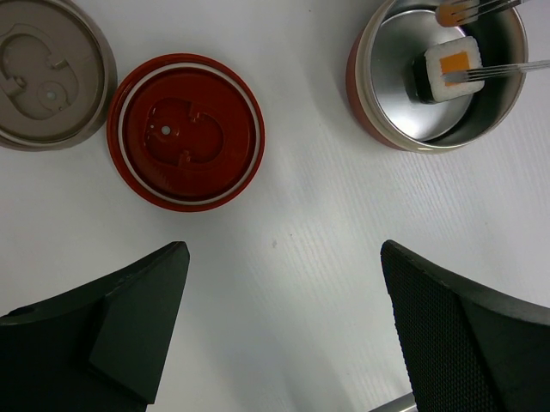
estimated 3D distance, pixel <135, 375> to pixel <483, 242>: 12.0 inches
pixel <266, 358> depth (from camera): 12.0 inches
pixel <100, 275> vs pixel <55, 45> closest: Pixel <55, 45>
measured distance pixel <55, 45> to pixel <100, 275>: 7.1 inches
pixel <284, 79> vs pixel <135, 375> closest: Pixel <135, 375>
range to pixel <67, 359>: 2.7 inches
